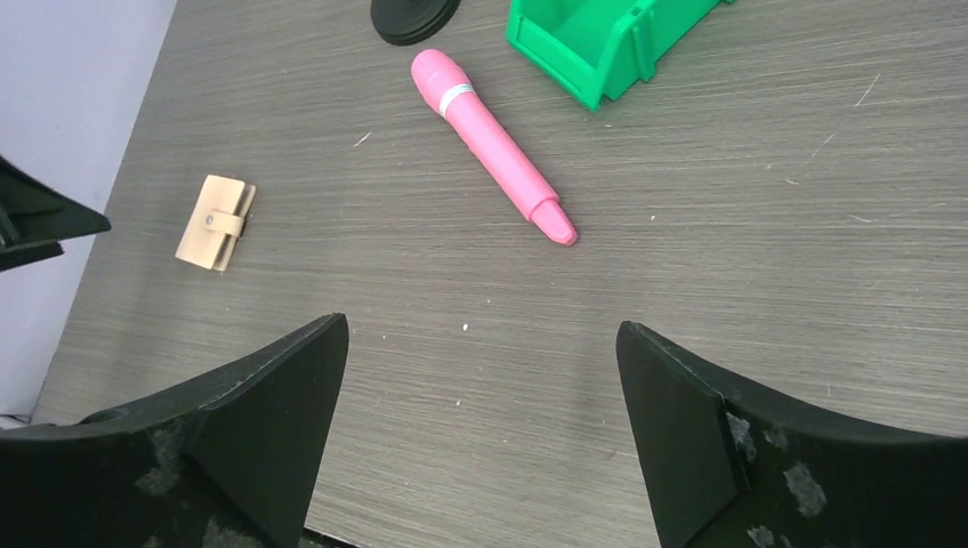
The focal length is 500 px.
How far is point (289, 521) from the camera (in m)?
0.111
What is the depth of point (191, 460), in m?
0.074
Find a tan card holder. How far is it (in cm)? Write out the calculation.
Location: (216, 222)
Edge pixels: (199, 265), (233, 180)
Size in the image = sqrt((233 - 199)**2 + (265 - 180)**2) = 92 px
Physical size ~ 10.2 cm
Depth = focal length * physical size / size in the image = 500 * 10.2 / 92 = 55.4 cm
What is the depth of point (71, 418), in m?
0.584
